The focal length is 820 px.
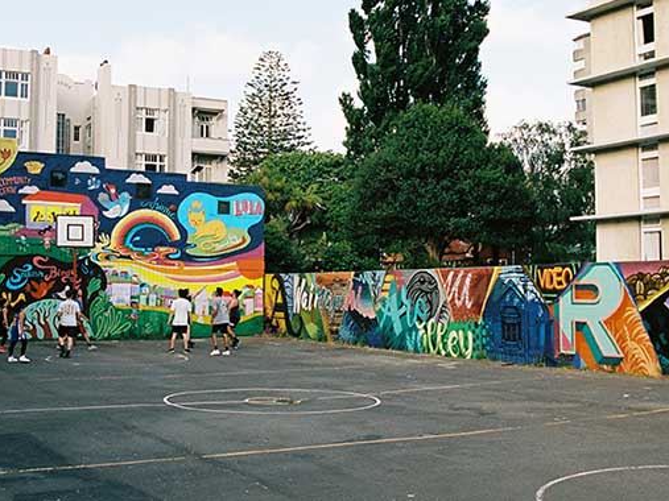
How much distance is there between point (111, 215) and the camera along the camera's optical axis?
27999 mm

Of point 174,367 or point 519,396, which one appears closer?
point 519,396

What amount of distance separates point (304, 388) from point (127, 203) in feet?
52.2

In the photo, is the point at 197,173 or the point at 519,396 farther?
the point at 197,173

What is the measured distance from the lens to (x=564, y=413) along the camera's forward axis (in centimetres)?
1163

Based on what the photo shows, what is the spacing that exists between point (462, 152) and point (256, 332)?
42.8ft

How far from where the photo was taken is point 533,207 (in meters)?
38.1

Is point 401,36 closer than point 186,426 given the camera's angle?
No

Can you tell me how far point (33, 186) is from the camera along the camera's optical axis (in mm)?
26723

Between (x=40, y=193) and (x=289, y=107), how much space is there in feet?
111

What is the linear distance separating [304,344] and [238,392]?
1287 centimetres

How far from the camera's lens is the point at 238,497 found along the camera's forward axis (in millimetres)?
6658

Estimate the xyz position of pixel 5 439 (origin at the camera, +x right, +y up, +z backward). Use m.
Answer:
(-3.63, -2.09, -9.00)

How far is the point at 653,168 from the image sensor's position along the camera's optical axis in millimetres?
29079

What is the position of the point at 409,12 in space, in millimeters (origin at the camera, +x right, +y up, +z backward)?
(3930, 12472, -43178)

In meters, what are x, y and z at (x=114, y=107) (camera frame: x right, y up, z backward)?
(-13.49, 8.76, -49.98)

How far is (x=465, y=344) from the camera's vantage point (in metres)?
21.1

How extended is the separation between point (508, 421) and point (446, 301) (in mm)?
11188

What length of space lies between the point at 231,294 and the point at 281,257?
4.78m

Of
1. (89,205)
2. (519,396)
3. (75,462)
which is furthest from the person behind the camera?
(89,205)

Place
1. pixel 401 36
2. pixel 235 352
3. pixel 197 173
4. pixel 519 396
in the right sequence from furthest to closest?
pixel 197 173
pixel 401 36
pixel 235 352
pixel 519 396

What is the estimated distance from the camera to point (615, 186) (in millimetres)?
30417

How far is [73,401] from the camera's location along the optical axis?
1228cm
